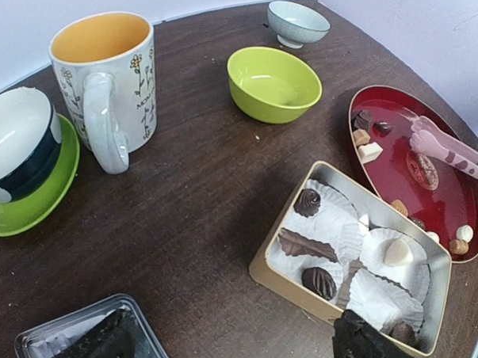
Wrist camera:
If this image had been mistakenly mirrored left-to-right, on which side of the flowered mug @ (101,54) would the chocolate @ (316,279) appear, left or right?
left
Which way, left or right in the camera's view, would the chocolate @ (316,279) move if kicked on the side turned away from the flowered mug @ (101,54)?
left
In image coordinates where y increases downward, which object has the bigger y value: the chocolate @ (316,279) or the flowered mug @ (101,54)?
the chocolate
